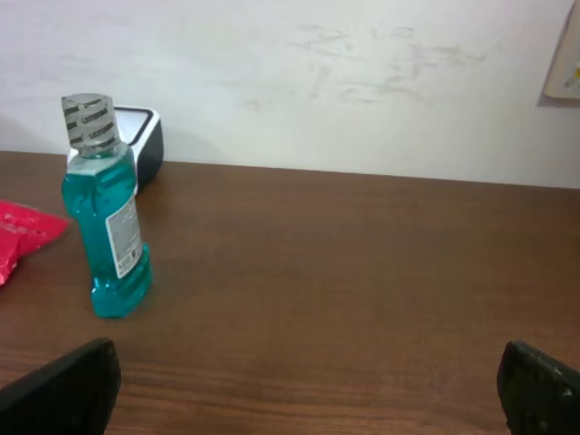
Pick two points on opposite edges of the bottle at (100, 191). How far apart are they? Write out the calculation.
Physical size ≈ 17.8 cm
Edge pixels: (84, 94), (121, 317)
Apparent size = √((121 - 84)² + (317 - 94)²) = 226 px
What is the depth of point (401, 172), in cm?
63.7
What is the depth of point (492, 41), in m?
0.538
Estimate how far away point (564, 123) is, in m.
0.592
